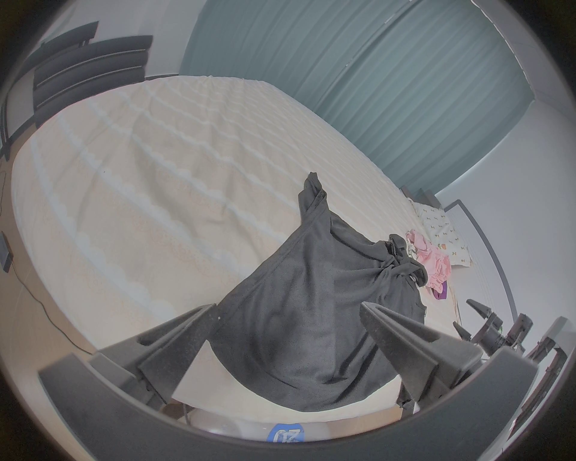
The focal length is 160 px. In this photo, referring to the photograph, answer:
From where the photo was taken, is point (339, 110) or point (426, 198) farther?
point (426, 198)

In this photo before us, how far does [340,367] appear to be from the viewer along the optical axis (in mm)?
152

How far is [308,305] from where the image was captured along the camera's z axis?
17.9 centimetres

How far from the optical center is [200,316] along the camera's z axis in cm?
7.5

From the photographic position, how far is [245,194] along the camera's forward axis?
227 mm

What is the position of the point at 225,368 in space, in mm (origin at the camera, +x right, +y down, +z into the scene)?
(-57, 127, 107)

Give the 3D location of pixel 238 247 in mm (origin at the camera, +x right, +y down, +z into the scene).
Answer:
(-57, 20, 177)

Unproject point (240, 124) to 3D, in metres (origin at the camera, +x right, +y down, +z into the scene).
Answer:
(-0.117, -0.264, 0.334)

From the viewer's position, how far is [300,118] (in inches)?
26.26

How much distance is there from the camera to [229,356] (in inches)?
4.41

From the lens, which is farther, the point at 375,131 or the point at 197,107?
the point at 375,131

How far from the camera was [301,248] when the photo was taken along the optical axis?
222mm

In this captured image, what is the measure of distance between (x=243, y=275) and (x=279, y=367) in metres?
0.104

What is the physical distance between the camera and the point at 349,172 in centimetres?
57.6

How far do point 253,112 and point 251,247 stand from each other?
46.6 cm

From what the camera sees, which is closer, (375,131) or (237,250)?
(237,250)

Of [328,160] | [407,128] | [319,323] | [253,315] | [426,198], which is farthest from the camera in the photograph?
[426,198]

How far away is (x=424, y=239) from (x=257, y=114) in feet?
2.708

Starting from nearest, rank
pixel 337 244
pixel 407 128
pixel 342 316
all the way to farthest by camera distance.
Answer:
pixel 342 316 → pixel 337 244 → pixel 407 128

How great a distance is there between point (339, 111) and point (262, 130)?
1.279 meters

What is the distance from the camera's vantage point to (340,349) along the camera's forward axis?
16.9 cm

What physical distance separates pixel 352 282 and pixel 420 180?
6.394 feet

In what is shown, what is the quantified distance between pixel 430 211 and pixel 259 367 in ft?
5.623
